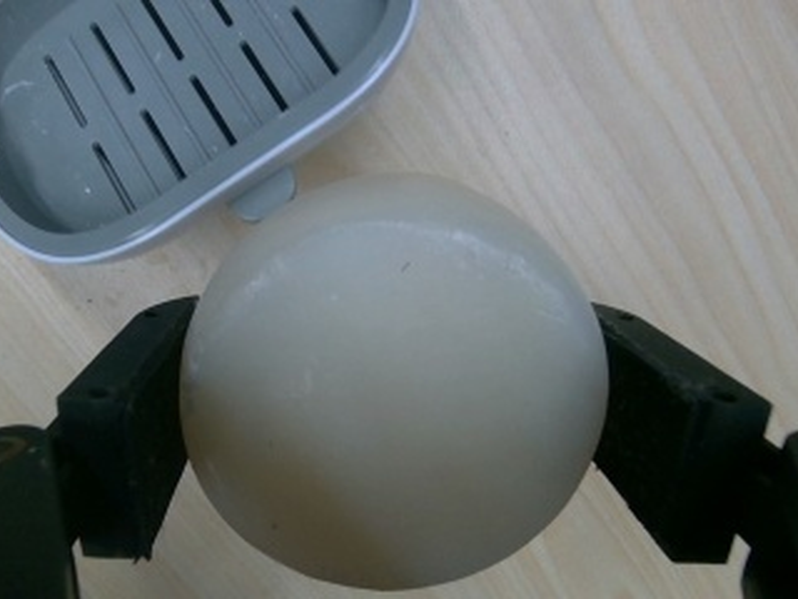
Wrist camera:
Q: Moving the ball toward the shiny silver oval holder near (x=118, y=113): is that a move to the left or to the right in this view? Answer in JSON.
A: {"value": "left"}
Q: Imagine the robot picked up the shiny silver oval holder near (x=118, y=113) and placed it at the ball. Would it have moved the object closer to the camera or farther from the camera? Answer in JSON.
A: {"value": "closer"}
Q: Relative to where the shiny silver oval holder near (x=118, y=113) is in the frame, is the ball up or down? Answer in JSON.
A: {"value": "down"}
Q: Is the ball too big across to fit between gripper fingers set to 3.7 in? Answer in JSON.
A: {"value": false}
